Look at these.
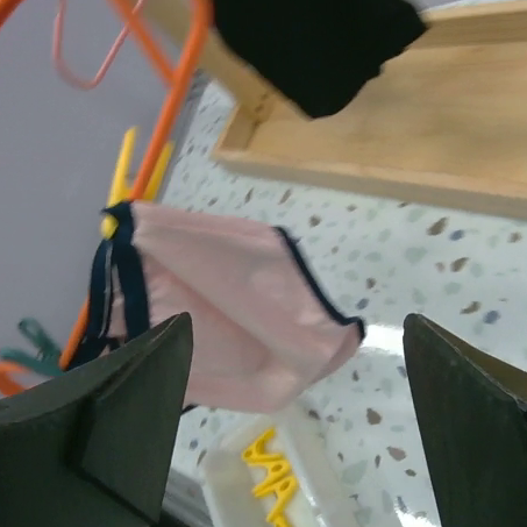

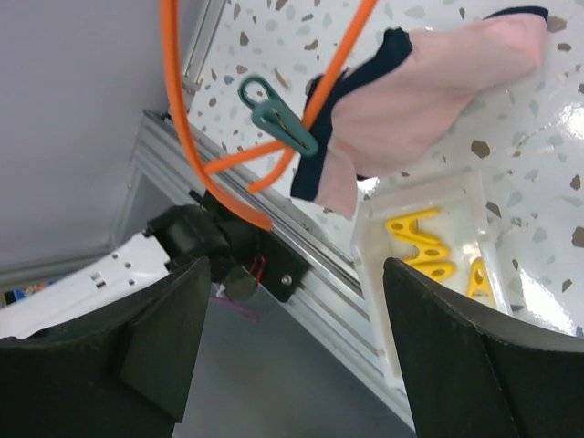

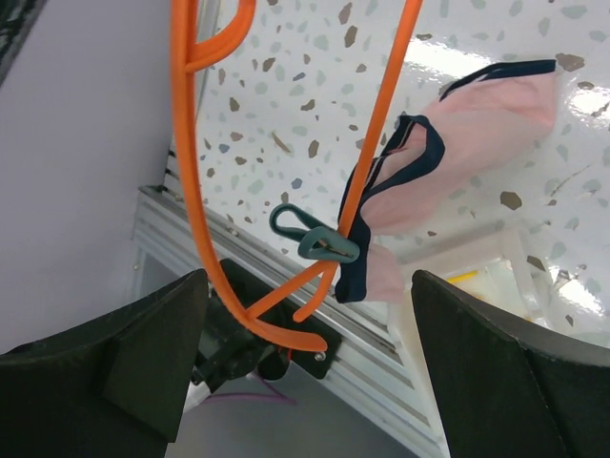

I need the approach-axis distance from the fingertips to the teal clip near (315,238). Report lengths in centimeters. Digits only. 3.4
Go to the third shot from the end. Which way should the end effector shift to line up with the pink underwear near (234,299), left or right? left
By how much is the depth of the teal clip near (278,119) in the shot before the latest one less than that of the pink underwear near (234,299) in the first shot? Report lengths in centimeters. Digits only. 9.9
